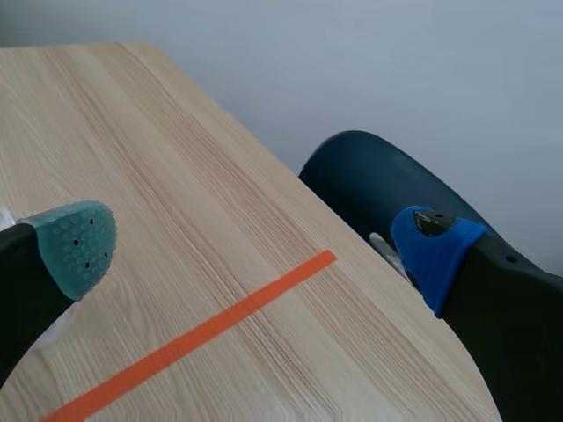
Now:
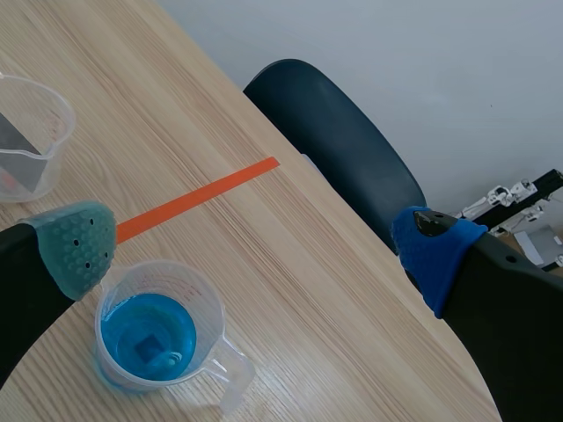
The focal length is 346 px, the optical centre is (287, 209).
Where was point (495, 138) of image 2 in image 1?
out of view
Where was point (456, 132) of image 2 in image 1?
out of view
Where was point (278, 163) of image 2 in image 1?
[335, 258]
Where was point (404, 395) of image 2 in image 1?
out of view
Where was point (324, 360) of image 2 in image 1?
out of view
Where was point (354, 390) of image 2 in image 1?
out of view
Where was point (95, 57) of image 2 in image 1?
[141, 168]
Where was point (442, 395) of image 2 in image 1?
out of view
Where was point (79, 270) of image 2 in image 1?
on the gripper
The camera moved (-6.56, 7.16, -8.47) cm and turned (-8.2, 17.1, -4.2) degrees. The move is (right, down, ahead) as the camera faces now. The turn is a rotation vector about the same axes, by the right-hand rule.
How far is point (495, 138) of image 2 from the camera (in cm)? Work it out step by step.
Same point in image 1: out of view, so can't triangulate
Estimated depth ≈ 142.2 cm
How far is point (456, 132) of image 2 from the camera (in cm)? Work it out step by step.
Same point in image 1: out of view, so can't triangulate
Estimated depth ≈ 139.7 cm
